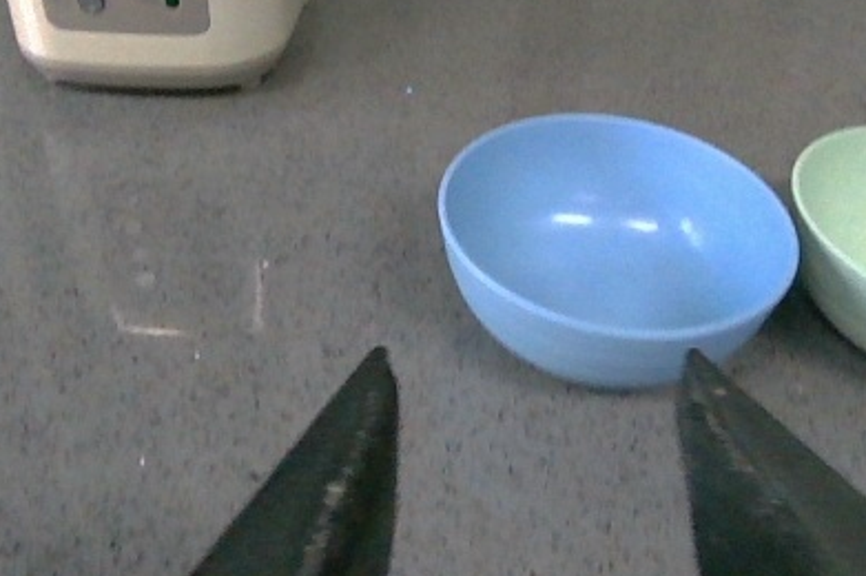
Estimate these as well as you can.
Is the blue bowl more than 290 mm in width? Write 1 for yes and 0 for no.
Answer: 0
